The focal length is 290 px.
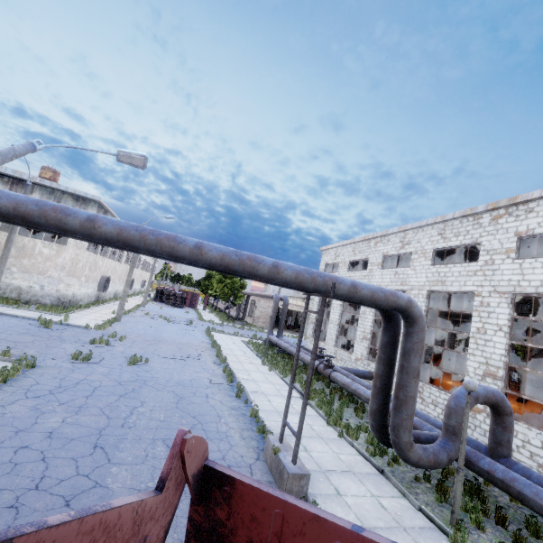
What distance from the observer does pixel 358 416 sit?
1360 centimetres

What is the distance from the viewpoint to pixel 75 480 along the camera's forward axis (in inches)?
231

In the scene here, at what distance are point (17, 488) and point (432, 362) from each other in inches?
1343

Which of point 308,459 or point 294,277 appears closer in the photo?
point 294,277

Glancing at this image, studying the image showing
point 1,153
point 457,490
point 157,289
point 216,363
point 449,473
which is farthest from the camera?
point 157,289

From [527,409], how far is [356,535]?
667 inches

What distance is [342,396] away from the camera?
50.8ft

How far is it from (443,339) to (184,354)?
31293 mm

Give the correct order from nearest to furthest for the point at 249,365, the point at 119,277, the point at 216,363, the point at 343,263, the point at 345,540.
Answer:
the point at 345,540, the point at 216,363, the point at 249,365, the point at 343,263, the point at 119,277

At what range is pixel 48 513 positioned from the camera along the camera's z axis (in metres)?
4.98

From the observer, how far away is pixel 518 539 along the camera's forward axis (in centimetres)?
698

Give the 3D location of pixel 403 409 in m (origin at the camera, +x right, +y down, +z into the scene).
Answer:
(3.56, 3.74, 7.96)

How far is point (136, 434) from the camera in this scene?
8.04m

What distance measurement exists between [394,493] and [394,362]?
341cm

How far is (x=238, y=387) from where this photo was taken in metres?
13.9

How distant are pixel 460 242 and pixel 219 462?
51.1 ft

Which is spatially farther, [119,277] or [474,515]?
[119,277]

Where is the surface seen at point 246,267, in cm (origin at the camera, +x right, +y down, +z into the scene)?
(-59, -9, 677)

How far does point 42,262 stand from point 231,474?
93.9 ft

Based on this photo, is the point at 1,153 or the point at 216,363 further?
the point at 216,363

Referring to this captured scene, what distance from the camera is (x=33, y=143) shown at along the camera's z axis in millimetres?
7032

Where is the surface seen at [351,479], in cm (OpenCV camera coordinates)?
(222, 580, 823)

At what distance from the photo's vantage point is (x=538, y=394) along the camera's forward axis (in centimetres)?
2287
